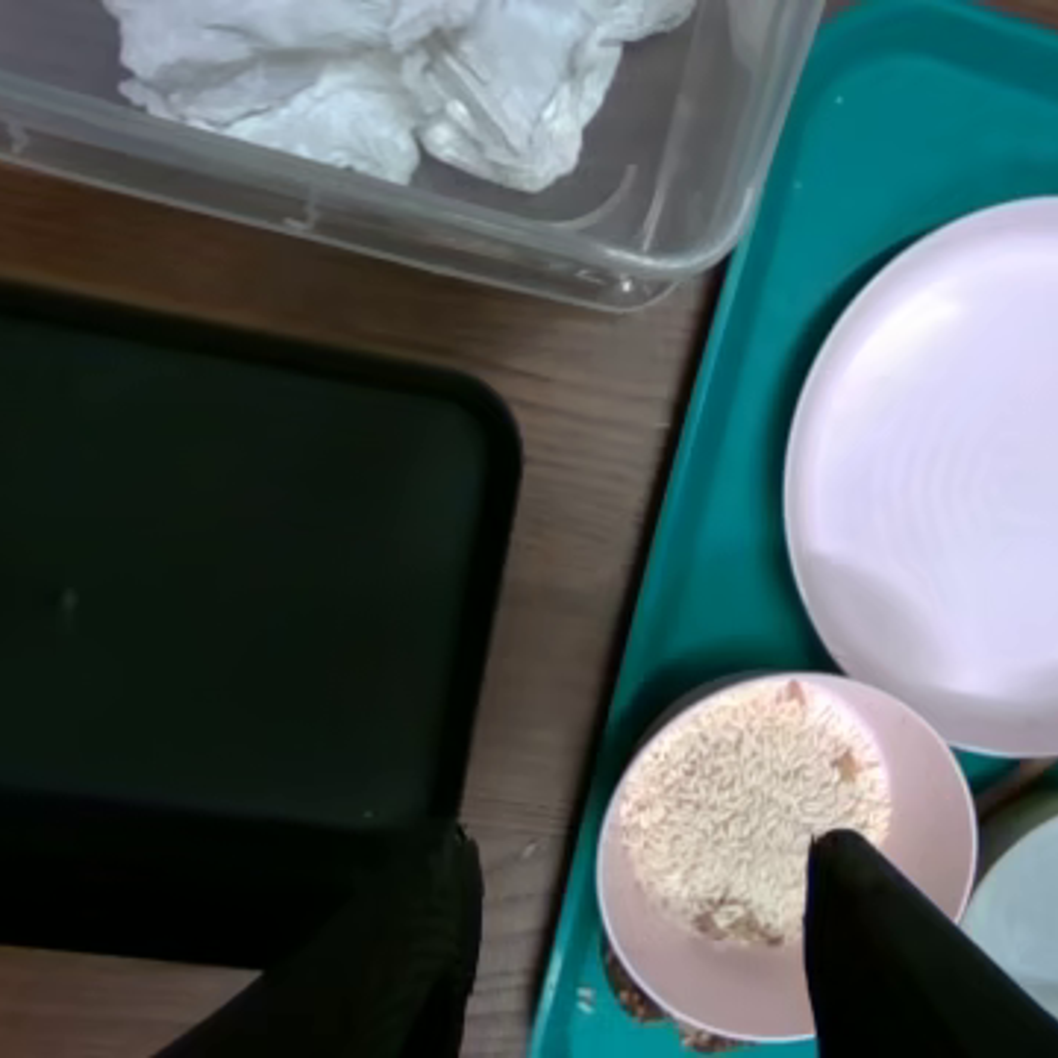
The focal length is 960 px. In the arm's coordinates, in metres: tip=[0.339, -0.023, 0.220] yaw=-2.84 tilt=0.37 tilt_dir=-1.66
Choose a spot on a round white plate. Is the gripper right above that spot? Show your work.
Round white plate: at (1050, 439)
Spot straight below the gripper: (541, 556)
Gap right in the image ~ 0.176 m
Gap up in the image ~ 0.041 m
Image right, in the arm's axes = (cos(yaw), sin(yaw)) = (cos(-2.84), sin(-2.84)) = (-0.955, -0.297)
Image up, in the arm's axes = (-sin(yaw), cos(yaw)) = (0.297, -0.955)
Move = gap right * image right + gap up * image up = 0.176 * (-0.955, -0.297) + 0.041 * (0.297, -0.955) = (-0.156, -0.091) m
New position = tip + move = (0.339, -0.023) + (-0.156, -0.091) = (0.183, -0.114) m
Distance to move = sqrt((-0.156)**2 + (-0.091)**2) = 0.181 m
Lined up (within 0.02 m)? 0.181 >= 0.02, so no
